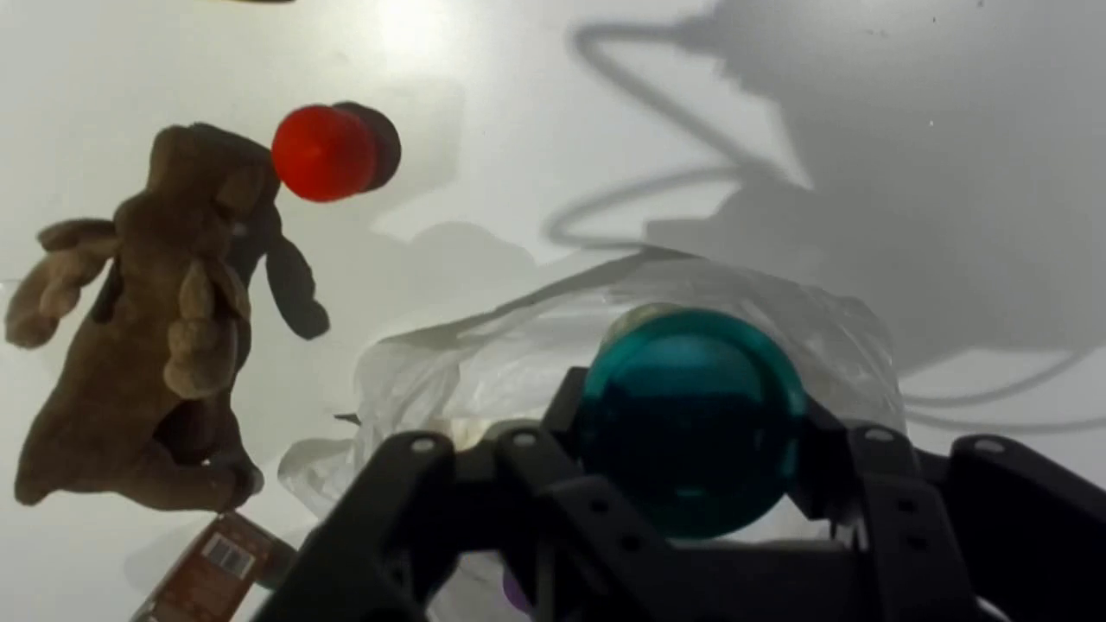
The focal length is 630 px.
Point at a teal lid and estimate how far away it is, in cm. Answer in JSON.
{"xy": [693, 404], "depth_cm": 14.3}
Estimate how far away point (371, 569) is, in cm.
8.8
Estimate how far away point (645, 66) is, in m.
0.289
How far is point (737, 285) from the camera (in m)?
0.269
